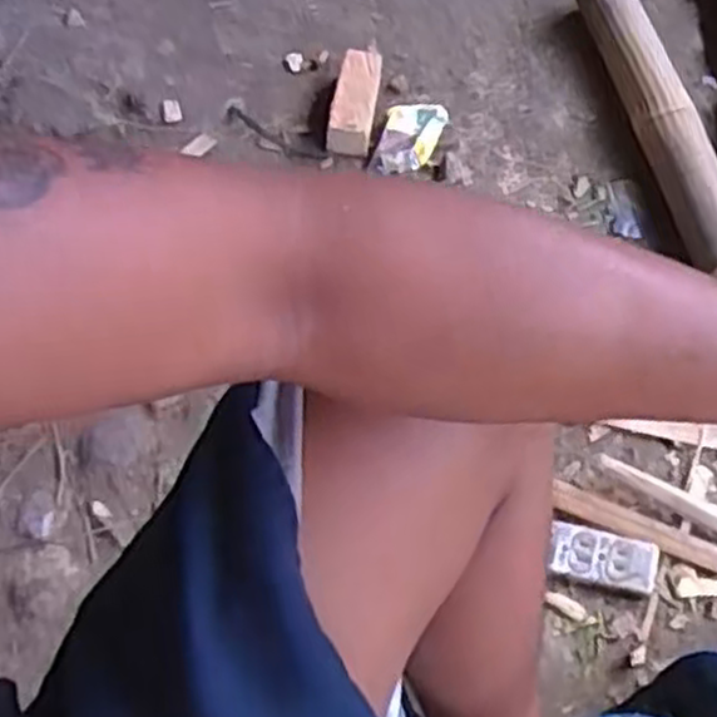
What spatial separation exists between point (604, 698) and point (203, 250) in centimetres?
59.3

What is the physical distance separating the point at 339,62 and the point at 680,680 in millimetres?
780

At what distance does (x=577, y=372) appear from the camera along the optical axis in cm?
32.3

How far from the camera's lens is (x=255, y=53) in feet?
3.918

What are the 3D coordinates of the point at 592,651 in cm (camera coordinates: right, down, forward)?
(18.9, 23.2, 77.7)

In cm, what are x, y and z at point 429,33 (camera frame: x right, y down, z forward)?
(9.3, -42.6, 121.9)

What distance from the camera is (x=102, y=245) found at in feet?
0.867

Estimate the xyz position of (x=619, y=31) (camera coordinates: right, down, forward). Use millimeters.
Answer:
(318, -398, 1108)

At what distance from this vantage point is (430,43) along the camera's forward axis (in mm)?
1207

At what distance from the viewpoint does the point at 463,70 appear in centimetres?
118.4

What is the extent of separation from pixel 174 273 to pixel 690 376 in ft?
0.573

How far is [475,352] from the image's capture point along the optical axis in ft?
1.043

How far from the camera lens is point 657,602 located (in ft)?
2.586

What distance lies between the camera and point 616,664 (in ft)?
2.519

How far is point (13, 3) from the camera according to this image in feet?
4.126

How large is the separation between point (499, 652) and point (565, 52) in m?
0.865
